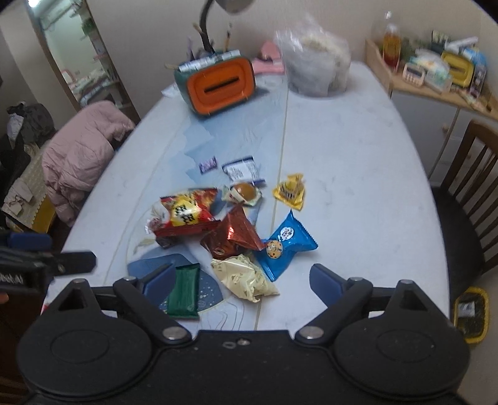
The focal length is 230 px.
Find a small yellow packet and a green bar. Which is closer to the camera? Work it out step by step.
Small yellow packet: pixel (289, 190), depth ≈ 37.7 cm
Green bar: pixel (184, 291), depth ≈ 32.7 cm
Comparison: 32.7 < 37.7
Answer: green bar
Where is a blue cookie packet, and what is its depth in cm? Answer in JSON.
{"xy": [286, 245], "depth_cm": 31.4}
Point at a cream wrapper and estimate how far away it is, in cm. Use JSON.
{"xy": [244, 277], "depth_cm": 28.7}
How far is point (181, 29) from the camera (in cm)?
77.9
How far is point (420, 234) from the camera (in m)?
0.310
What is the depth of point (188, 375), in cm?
4.1
